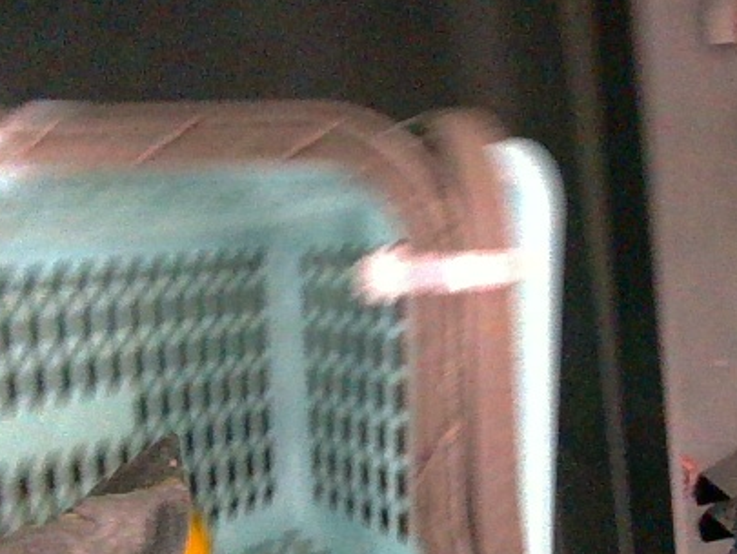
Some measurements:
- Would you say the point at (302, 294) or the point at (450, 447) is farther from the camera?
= point at (302, 294)
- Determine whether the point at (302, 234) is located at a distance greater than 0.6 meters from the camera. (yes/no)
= no
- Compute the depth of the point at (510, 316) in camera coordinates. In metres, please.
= 0.169
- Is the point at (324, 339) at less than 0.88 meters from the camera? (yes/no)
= yes
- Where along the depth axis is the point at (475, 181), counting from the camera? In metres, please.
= 0.168
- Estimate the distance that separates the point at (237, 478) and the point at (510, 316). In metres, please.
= 0.323
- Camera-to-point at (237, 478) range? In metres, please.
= 0.448
